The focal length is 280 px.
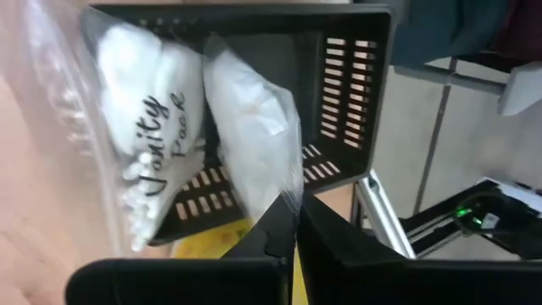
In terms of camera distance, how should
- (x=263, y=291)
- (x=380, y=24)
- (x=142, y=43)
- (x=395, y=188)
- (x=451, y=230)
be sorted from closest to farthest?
(x=263, y=291)
(x=142, y=43)
(x=380, y=24)
(x=451, y=230)
(x=395, y=188)

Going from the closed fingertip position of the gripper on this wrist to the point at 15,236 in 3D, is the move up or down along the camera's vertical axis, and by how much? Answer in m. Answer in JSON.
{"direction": "down", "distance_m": 0.030}

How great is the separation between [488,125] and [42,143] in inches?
102.61

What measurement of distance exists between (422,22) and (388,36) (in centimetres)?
39.9

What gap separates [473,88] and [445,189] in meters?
1.786

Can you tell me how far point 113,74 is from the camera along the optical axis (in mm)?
105

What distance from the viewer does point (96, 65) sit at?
0.105 metres

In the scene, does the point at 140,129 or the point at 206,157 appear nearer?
the point at 140,129

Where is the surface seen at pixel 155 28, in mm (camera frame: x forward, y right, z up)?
(127, -55, 59)

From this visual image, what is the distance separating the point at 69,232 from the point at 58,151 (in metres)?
0.057

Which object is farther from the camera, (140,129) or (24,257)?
(24,257)

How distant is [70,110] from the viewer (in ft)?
0.491

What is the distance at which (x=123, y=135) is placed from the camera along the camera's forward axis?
0.110 m

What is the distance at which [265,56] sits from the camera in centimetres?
19.1

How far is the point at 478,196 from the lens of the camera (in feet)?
1.276

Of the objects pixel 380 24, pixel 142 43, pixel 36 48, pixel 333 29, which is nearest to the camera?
pixel 142 43

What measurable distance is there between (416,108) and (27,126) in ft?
5.819

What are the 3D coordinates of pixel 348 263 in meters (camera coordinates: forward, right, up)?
(0.055, 0.015, -0.022)

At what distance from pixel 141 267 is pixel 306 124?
7.94 inches

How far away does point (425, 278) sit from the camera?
0.113 ft

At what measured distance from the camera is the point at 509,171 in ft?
8.264

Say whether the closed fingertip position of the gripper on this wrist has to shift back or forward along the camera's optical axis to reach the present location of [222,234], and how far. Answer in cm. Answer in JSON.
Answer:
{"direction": "forward", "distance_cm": 6.3}

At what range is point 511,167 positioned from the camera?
2500 mm

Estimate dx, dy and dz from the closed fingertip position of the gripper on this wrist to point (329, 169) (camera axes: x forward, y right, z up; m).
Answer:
(0.100, 0.033, 0.008)

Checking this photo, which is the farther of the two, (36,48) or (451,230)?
(451,230)

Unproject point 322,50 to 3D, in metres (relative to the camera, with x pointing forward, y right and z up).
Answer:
(0.204, 0.037, 0.078)

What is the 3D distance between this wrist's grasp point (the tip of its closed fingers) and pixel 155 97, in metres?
0.076
